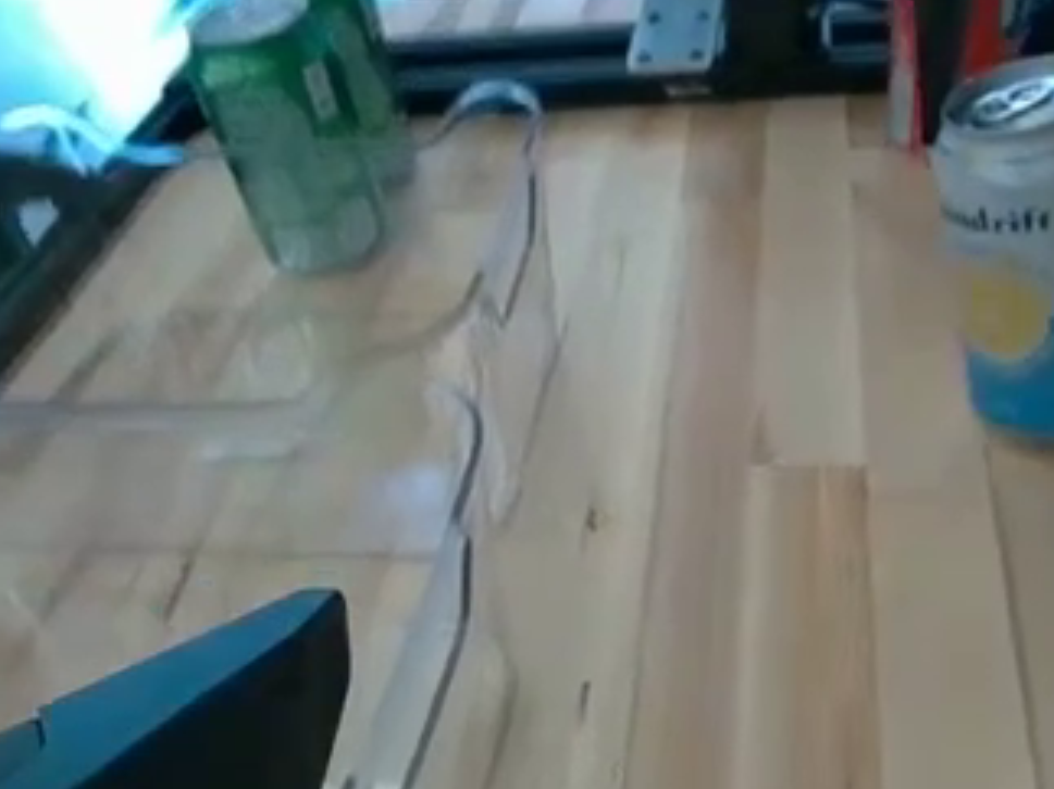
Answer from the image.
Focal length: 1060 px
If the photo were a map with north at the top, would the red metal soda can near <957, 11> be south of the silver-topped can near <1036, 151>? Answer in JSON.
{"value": "no"}
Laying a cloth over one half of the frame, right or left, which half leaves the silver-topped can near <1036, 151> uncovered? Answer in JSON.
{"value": "left"}
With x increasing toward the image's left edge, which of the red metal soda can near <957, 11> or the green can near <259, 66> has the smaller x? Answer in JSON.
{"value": "the red metal soda can"}
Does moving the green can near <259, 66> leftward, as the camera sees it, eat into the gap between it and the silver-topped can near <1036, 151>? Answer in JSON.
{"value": "no"}
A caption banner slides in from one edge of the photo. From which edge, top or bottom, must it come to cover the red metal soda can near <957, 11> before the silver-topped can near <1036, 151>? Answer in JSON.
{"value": "top"}
